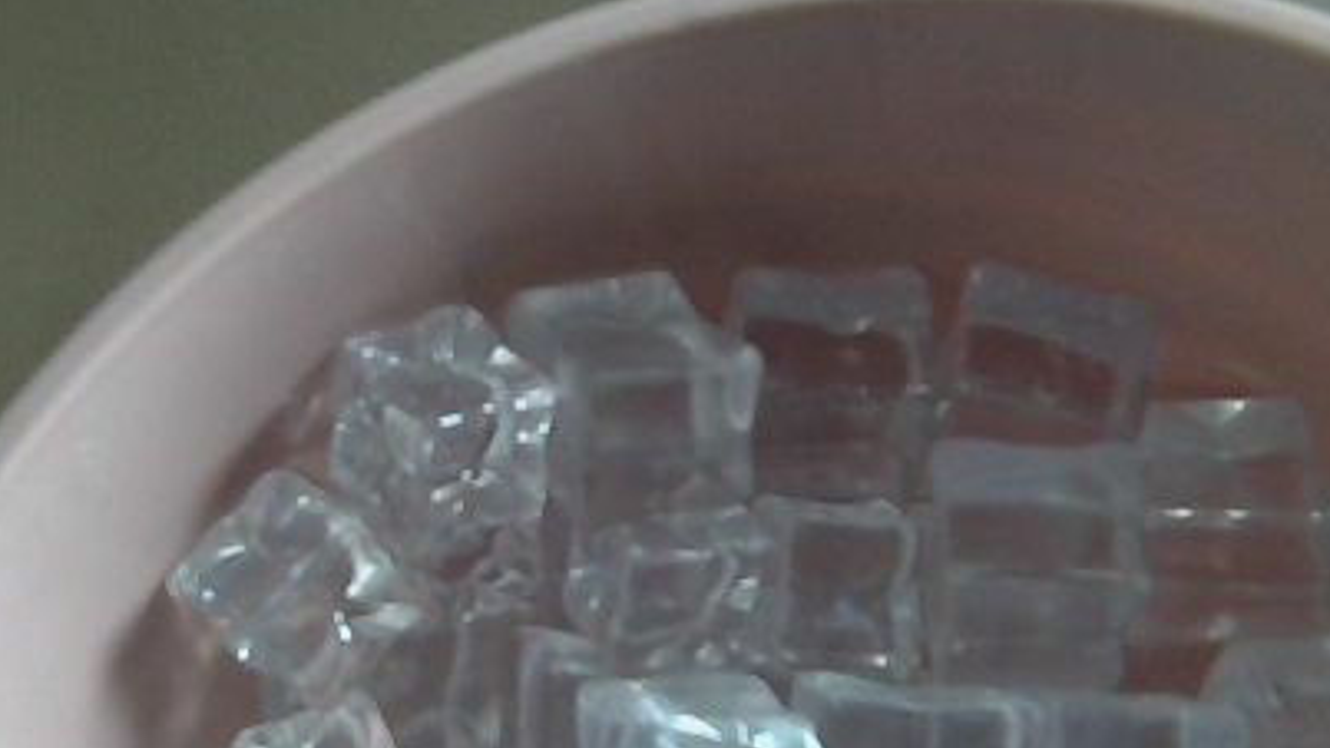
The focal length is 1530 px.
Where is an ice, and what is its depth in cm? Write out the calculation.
Location: (441, 408)
Endpoints: (430, 568), (451, 310)
Span in pixels = √((451 - 430)² + (568 - 310)²) = 259 px
Actual span ≈ 2.9 cm
Depth = focal length · actual span / span in pixels = 1530 · 2.9 / 259 = 17.1 cm
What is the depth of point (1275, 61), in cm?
13.1
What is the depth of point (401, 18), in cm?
22.3
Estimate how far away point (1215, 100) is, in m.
0.14
